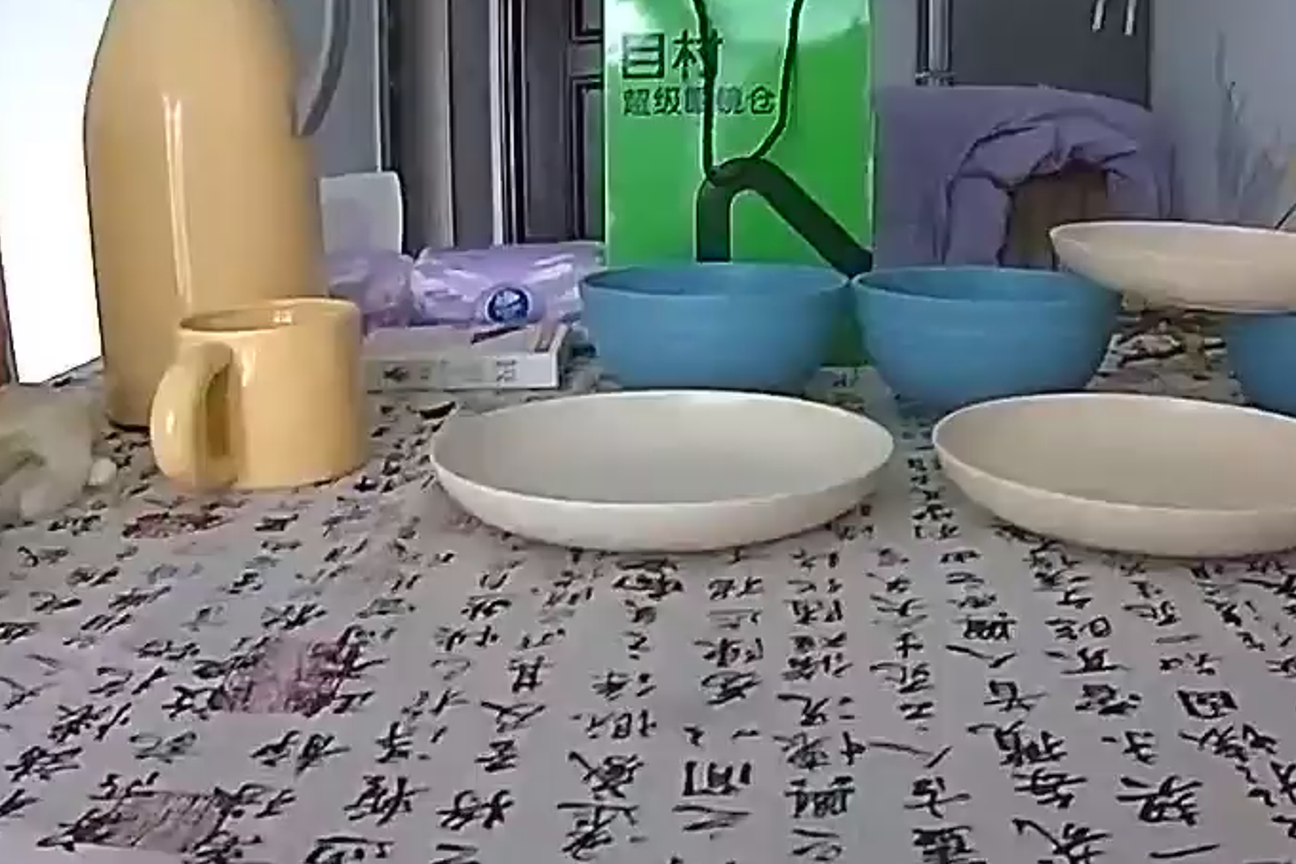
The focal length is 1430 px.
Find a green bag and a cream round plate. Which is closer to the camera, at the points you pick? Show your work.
Green bag: pixel (765, 166), depth ≈ 86.0 cm
Cream round plate: pixel (1230, 269), depth ≈ 65.4 cm
Depths: 65.4 < 86.0
Closer to the camera: cream round plate
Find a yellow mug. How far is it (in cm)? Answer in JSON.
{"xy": [257, 398], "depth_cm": 60.7}
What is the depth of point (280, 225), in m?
0.73
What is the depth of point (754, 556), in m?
0.53
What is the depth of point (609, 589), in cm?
49.4
